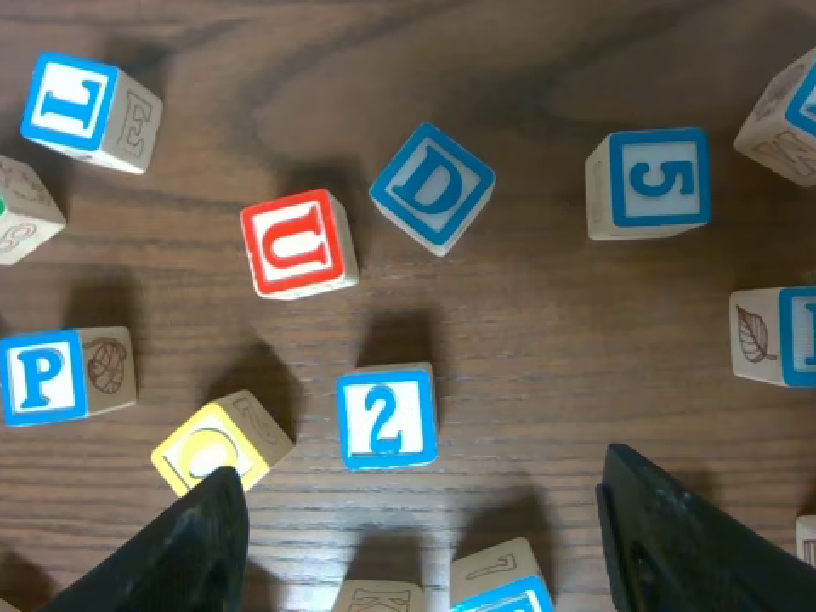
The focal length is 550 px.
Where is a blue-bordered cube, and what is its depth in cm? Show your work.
Location: (385, 393)
Edge pixels: (382, 368), (391, 468)
Span in the image = √((391 − 382)² + (468 − 368)²) = 100 px
Actual span ≈ 3.1 cm
Distance from the camera = focal length × actual span ÷ span in the image = 550 × 3.1 ÷ 100 = 17.1 cm
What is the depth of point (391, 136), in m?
0.207
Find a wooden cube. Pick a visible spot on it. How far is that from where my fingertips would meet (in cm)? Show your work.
Where the fingertips would meet: at (406, 506), depth ≈ 9.5 cm
Wooden cube: at (230, 436), depth ≈ 17.7 cm
Forward = object depth − fingertip depth = 17.7 − 9.5 = 8.2 cm
Right of the fingertips ≈ -5.7 cm
Down from the fingertips ≈ 0.8 cm
Distance = √(forward² + right² + down²) = √(8.2² + (-5.7)² + 0.8²) = 10.0 cm
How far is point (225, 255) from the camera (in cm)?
21.1
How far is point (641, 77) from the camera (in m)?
0.202
